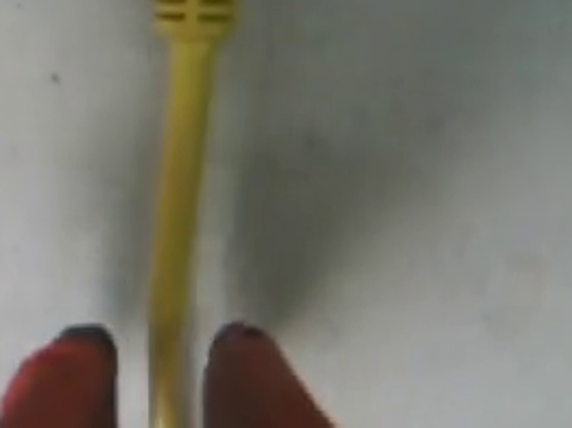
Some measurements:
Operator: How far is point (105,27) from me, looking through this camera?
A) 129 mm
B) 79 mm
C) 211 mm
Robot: A
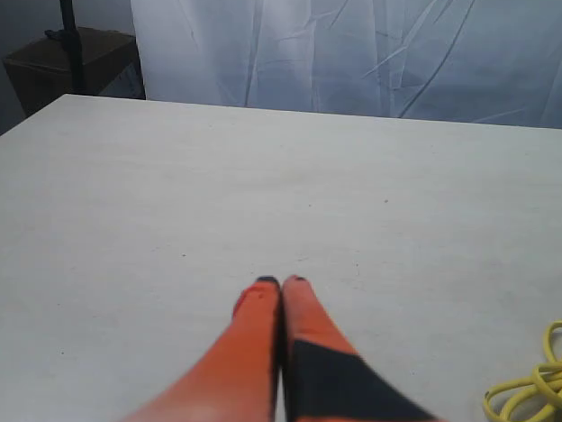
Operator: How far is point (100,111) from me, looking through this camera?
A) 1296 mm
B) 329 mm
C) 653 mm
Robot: C
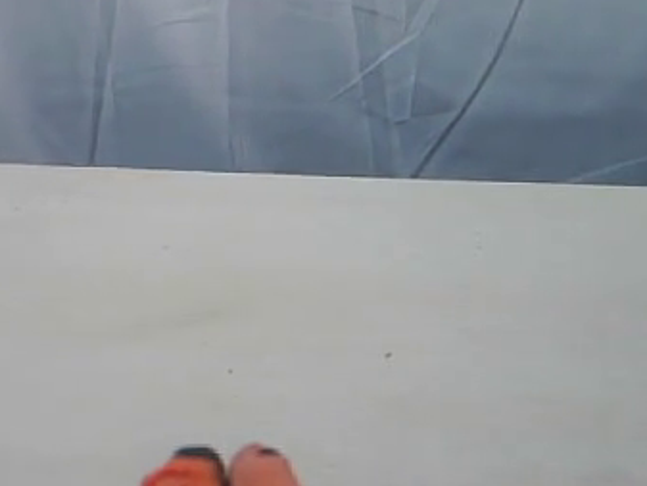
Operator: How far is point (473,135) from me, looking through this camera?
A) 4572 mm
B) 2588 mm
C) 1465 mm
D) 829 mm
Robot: D
